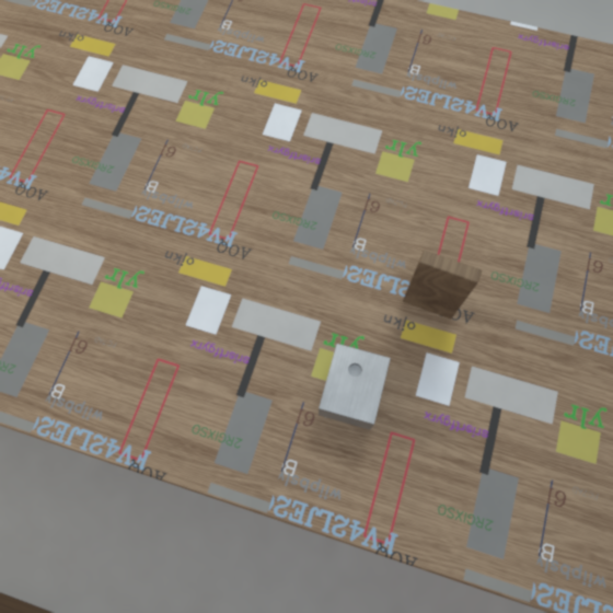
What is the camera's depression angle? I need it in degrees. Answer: 71 degrees.
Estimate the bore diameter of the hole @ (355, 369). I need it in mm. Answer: 14 mm.
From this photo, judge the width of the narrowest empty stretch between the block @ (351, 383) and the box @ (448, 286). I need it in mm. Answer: 80 mm.
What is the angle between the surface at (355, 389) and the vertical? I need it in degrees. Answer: 90 degrees.
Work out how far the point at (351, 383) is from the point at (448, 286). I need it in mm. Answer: 138 mm.
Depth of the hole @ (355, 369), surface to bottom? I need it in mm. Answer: 7 mm.
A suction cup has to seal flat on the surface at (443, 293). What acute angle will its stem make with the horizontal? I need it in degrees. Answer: 0 degrees.
